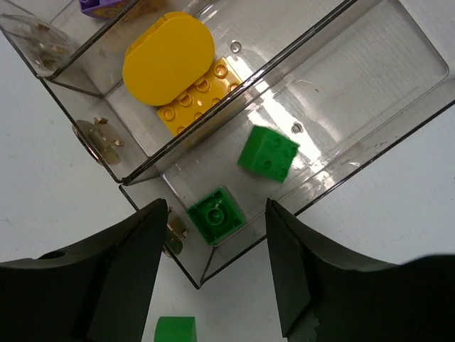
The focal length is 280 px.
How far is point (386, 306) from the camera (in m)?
0.04
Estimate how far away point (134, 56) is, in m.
0.17
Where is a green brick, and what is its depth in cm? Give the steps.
Pixel: (173, 329)
Edges: (156, 329), (195, 329)
Size in the image = 195 − 156 = 39 px
True size ≈ 3.4 cm
Depth = focal length × true size / size in the image = 280 × 3.4 / 39 = 24.4 cm
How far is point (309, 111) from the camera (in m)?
0.21
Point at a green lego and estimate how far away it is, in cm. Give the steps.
Pixel: (267, 156)
Edges: (246, 143), (291, 164)
Size in the image = √((291 − 246)² + (164 − 143)²) = 50 px
True size ≈ 3.7 cm
Depth = focal length × true size / size in the image = 280 × 3.7 / 50 = 20.7 cm
